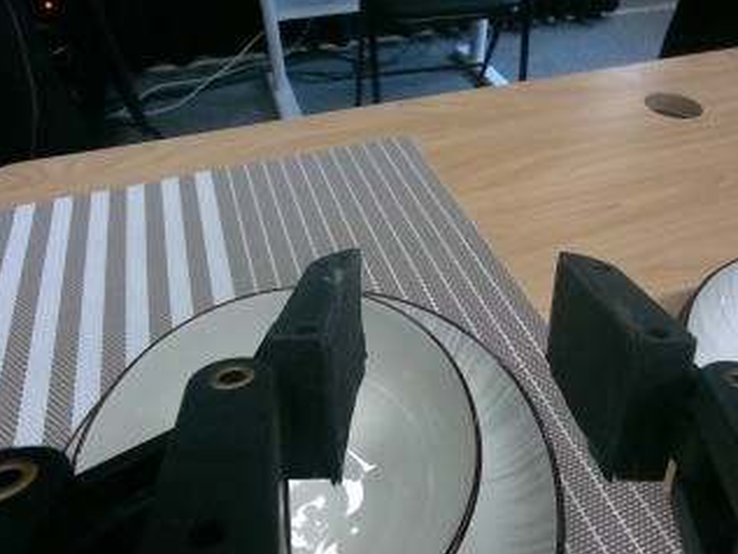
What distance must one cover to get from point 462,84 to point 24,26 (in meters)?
1.25

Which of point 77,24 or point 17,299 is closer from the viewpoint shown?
point 17,299

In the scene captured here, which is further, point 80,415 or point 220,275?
point 220,275

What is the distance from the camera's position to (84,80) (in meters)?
1.46

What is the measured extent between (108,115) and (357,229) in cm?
168.5

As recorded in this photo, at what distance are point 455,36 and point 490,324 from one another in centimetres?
211.5

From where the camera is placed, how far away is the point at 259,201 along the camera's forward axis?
348 mm

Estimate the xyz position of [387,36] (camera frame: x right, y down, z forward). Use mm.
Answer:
(80, -988, 2064)

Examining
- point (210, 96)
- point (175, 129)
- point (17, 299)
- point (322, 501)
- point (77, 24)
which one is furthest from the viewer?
point (210, 96)

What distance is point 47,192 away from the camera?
0.36m

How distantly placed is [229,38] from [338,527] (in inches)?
80.06

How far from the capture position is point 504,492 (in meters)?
0.19

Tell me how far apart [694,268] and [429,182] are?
17.9 centimetres

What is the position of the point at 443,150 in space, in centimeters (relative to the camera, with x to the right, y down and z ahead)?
(5.8, -9.8, 38.6)

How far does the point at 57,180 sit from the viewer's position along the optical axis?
0.38 m

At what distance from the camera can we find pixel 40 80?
1.13 metres

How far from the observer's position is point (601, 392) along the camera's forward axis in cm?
8.0

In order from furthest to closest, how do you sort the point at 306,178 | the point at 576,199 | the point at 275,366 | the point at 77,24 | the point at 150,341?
the point at 77,24 > the point at 306,178 > the point at 576,199 > the point at 150,341 > the point at 275,366

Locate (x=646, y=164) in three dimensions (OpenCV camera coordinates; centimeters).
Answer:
(21.0, -8.6, 36.6)

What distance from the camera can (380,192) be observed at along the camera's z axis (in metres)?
0.35

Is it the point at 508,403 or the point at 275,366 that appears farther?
the point at 508,403

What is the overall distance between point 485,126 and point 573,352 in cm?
35.1

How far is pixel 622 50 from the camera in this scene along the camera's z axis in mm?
1971
